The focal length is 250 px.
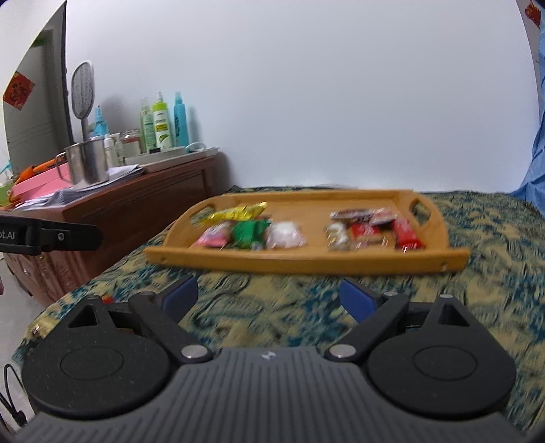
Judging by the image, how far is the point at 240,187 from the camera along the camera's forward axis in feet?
2.42

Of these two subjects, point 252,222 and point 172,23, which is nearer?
point 252,222

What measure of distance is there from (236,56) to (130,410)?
0.81 m

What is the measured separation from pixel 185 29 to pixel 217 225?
0.77 metres

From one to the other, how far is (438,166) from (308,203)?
1.352ft

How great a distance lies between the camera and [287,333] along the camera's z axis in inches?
7.34

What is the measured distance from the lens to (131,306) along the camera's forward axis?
0.255ft

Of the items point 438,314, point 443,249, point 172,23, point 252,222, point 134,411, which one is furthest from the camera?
point 172,23

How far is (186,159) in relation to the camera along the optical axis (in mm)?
615

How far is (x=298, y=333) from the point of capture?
7.31 inches

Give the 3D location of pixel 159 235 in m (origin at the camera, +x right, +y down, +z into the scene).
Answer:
(-0.214, 0.034, 0.456)

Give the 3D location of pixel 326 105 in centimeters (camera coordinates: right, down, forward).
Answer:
(14.9, -30.1, 62.2)

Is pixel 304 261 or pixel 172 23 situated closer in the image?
pixel 304 261

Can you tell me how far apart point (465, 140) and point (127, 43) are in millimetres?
1253

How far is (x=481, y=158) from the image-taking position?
50.6 centimetres

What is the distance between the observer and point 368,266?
0.23m

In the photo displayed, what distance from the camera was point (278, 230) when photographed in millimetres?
313

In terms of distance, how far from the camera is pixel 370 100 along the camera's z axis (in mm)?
577

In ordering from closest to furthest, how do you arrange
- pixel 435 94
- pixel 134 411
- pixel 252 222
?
pixel 134 411
pixel 252 222
pixel 435 94

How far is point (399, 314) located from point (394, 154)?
24.93 inches

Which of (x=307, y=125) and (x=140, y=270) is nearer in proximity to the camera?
(x=140, y=270)

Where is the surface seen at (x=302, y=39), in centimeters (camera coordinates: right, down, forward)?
(8.8, -49.3, 57.1)

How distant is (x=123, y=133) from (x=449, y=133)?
36.89 inches
